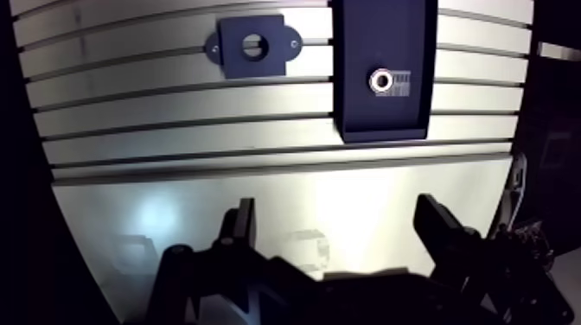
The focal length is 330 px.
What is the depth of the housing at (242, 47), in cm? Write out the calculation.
True size ≈ 12.1 cm
Endpoints: (204, 49), (302, 44)
Size in the image = sqrt((302 - 204)^2 + (49 - 44)^2) = 98 px
Distance = focal length * true size / size in the image = 330 * 12.1 / 98 = 40.7 cm
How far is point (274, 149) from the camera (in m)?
0.47
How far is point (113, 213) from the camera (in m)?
0.49
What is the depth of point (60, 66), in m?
0.39
